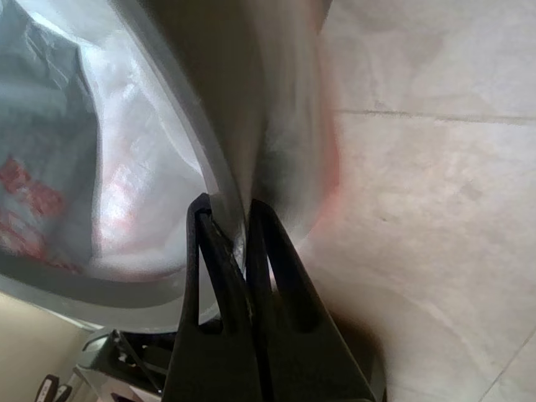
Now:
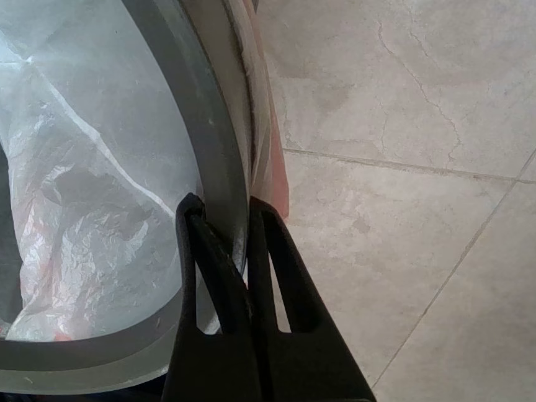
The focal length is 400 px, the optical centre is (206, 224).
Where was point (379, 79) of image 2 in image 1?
[481, 19]
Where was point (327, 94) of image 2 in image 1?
[418, 46]
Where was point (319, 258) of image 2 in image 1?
[423, 229]
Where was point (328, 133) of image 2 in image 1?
[422, 90]
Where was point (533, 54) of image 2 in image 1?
out of view
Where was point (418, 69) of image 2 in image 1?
[533, 0]
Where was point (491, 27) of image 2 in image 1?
out of view
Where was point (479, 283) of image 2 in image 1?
out of view
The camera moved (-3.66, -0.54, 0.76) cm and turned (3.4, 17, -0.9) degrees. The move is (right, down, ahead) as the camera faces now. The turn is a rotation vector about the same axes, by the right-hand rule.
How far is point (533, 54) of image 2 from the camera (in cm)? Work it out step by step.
In image 1: out of view, so can't triangulate
Depth ≈ 28.5 cm
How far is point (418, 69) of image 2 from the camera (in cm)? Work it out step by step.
In image 1: (533, 0)
Lens distortion: too large to triangulate
Depth ≈ 31.4 cm
